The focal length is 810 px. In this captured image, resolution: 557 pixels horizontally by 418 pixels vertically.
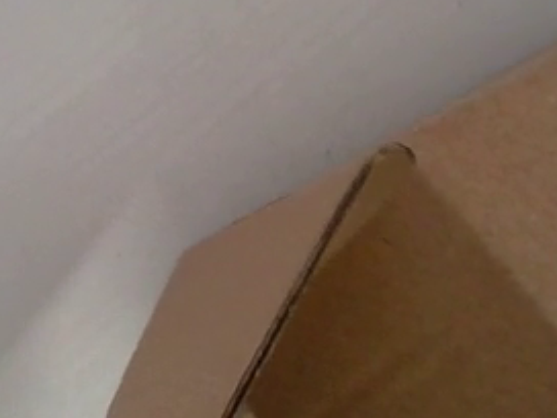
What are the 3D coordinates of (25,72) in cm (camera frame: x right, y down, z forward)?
(-6.4, -3.4, 19.5)

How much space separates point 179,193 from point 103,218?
0.02 metres

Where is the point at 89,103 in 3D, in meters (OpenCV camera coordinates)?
(-0.048, -0.027, 0.200)

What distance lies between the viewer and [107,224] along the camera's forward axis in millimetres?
200

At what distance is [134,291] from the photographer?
0.20 meters

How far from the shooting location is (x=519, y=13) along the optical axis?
23.7cm

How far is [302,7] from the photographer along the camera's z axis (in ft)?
0.71

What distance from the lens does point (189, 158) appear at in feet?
0.68

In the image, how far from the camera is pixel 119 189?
20.2 cm

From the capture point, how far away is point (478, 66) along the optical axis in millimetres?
233

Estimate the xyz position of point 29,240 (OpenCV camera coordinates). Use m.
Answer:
(-0.062, 0.008, 0.195)

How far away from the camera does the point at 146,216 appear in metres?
0.20

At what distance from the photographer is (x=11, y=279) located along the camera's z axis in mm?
193
